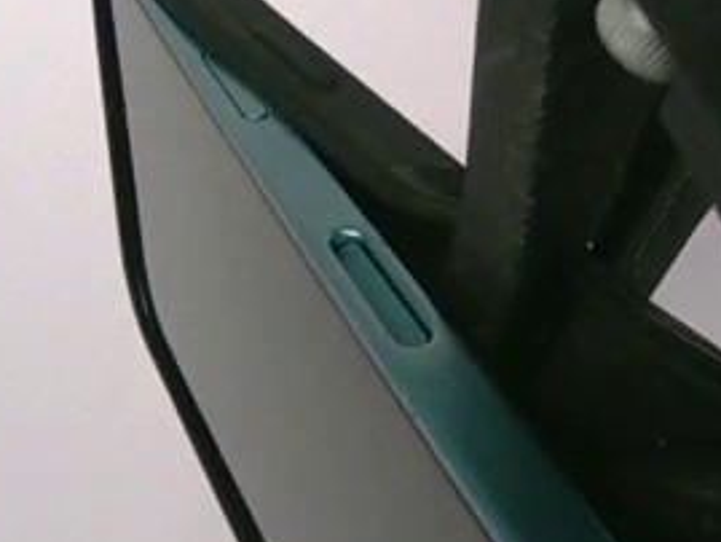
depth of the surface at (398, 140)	4.7 inches
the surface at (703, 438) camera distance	3.6 inches
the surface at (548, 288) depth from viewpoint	3.8 inches
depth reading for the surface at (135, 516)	17.4 inches
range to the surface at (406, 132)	4.7 inches
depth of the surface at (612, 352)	3.8 inches
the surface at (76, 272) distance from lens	16.2 inches
